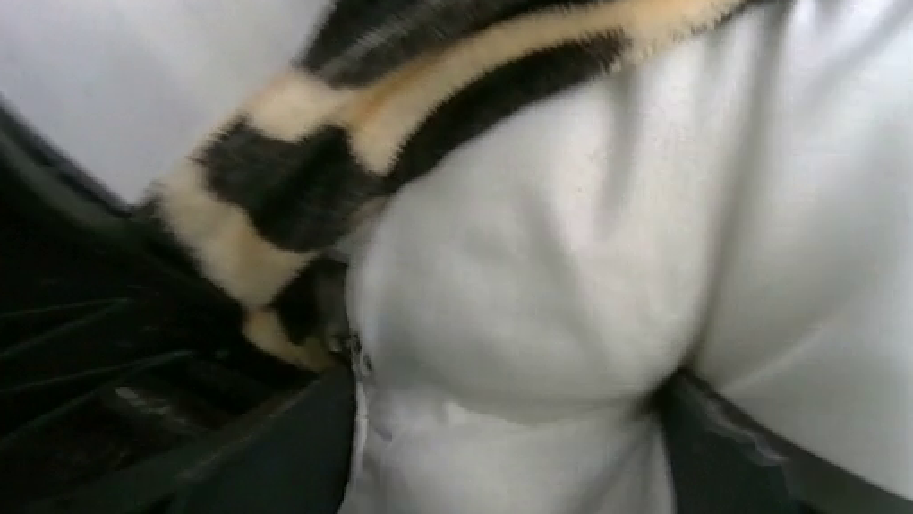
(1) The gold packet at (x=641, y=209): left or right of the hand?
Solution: No gold packet visible.
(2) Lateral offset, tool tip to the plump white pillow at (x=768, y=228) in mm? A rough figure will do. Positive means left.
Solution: -48
